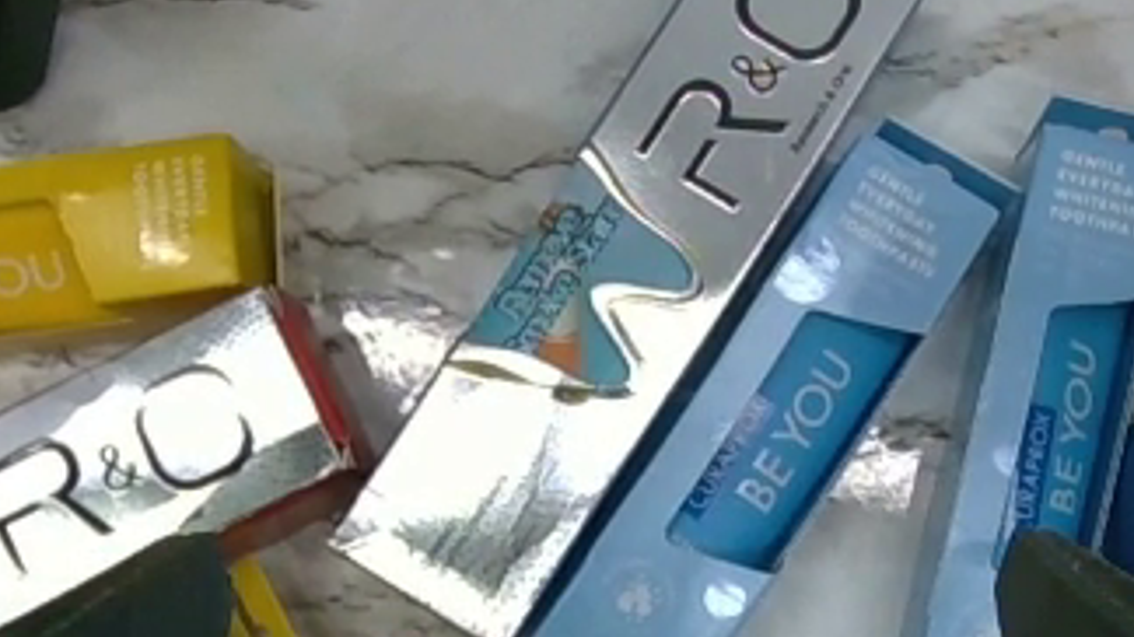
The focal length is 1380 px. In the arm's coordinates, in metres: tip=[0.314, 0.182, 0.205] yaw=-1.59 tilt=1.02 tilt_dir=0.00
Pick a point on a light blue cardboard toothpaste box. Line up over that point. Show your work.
Light blue cardboard toothpaste box: pixel (677, 568)
Going straight down, the gripper lands at: (649, 583)
Error right in the image: about 0.006 m
Error up in the image: about 0.003 m
Image right, in the arm's axes = (cos(yaw), sin(yaw)) = (cos(-1.59), sin(-1.59)) = (-0.019, -1.000)
Image up, in the arm's axes = (-sin(yaw), cos(yaw)) = (1.000, -0.019)
Move = error right * image right + error up * image up = 0.006 * (-0.019, -1.000) + 0.003 * (1.000, -0.019) = (0.003, -0.006) m
New position = tip + move = (0.314, 0.182) + (0.003, -0.006) = (0.317, 0.176) m
Distance to move = sqrt(0.003^2 + (-0.006)^2) = 0.007 m
Lined up to begin with (within 0.02 m)? 0.007 < 0.02, so yes
